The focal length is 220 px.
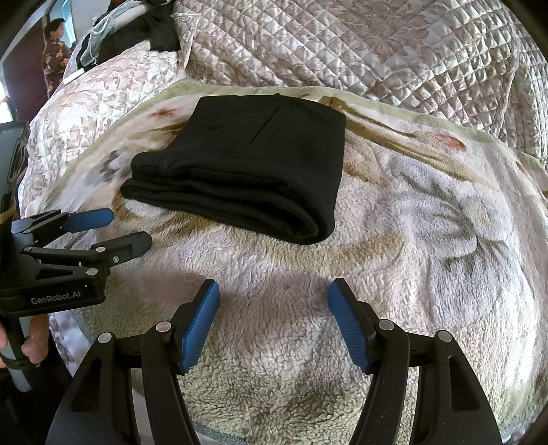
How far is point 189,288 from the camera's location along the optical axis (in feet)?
0.39

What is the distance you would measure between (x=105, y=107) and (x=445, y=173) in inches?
22.38

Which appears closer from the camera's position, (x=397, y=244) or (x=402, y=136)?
(x=397, y=244)

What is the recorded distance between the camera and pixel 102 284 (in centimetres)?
8.4

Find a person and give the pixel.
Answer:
(55,54)

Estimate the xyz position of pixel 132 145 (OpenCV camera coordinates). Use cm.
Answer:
(-21.4, -11.8, 26.0)

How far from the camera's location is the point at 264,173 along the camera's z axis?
0.394ft

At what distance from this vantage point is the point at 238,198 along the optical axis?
0.13 m

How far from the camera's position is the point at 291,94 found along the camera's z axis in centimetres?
33.6

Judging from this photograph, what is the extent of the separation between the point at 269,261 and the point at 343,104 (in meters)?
0.29

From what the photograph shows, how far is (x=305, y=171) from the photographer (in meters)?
0.13

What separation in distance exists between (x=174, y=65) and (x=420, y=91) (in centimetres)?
57.9

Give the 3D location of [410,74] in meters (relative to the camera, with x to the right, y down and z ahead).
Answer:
(0.257, -0.281, 0.272)

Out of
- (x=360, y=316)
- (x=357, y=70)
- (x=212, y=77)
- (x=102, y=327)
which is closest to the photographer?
(x=360, y=316)

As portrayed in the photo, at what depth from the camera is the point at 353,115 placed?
26.9 cm

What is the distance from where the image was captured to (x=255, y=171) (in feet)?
0.40

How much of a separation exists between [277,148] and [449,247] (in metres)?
0.15

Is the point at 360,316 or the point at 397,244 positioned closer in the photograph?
the point at 360,316
